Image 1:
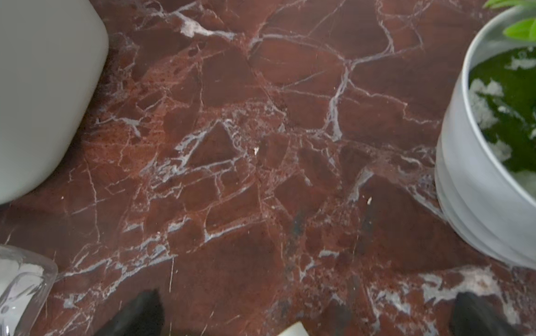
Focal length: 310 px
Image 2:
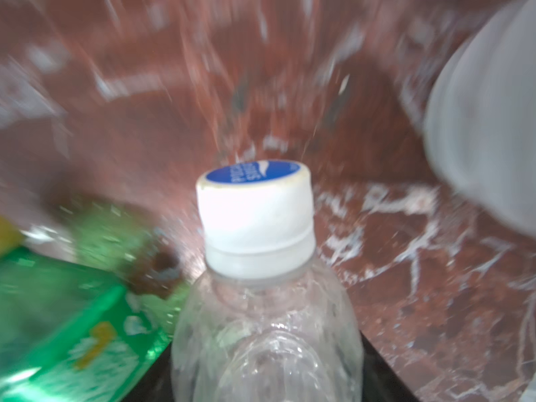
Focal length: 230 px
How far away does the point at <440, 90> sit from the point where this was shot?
4.7 in
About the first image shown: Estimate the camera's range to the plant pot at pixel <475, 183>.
5.6 in
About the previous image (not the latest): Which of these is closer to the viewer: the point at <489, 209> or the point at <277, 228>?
The point at <489, 209>
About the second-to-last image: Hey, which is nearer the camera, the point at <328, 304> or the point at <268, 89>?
The point at <328, 304>
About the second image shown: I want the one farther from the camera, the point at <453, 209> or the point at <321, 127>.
The point at <453, 209>
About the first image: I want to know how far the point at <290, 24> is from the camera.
12.7 in
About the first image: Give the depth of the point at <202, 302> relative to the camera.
9.4 in
